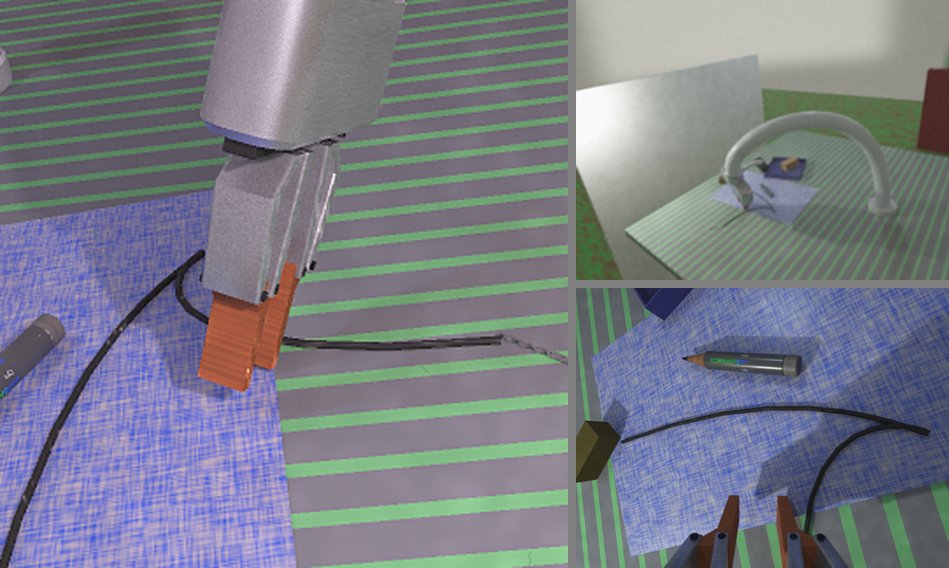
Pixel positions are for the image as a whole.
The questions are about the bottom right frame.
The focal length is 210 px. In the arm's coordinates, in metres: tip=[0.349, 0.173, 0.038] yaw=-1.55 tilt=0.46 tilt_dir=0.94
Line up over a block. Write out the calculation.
Block: at (594, 449)
Where the gripper would land: (763, 504)
Gap right in the image ≈ -0.180 m
Gap up in the image ≈ 0.041 m
Image right, in the arm's axes = (cos(yaw), sin(yaw)) = (cos(-1.55), sin(-1.55)) = (0.021, -1.000)
Image up, in the arm's axes = (-sin(yaw), cos(yaw)) = (1.000, 0.021)
Move = gap right × image right + gap up × image up = -0.180 × (0.021, -1.000) + 0.041 × (1.000, 0.021) = (0.037, 0.181) m
New position = tip + move = (0.349, 0.173) + (0.037, 0.181) = (0.386, 0.354) m
Length of the move = √(0.037² + 0.181²) = 0.185 m
Lined up before moving (within 0.02 m)? 0.185 ≥ 0.02, so no
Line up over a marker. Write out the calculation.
Marker: at (749, 362)
Where the gripper would land: (763, 504)
Gap right in the image ≈ -0.008 m
Gap up in the image ≈ 0.114 m
Image right, in the arm's axes = (cos(yaw), sin(yaw)) = (cos(-1.55), sin(-1.55)) = (0.021, -1.000)
Image up, in the arm's axes = (-sin(yaw), cos(yaw)) = (1.000, 0.021)
Move = gap right × image right + gap up × image up = -0.008 × (0.021, -1.000) + 0.114 × (1.000, 0.021) = (0.114, 0.010) m
New position = tip + move = (0.349, 0.173) + (0.114, 0.010) = (0.463, 0.183) m
Length of the move = √(0.114² + 0.010²) = 0.114 m
Lined up before moving (within 0.02 m)? 0.114 ≥ 0.02, so no
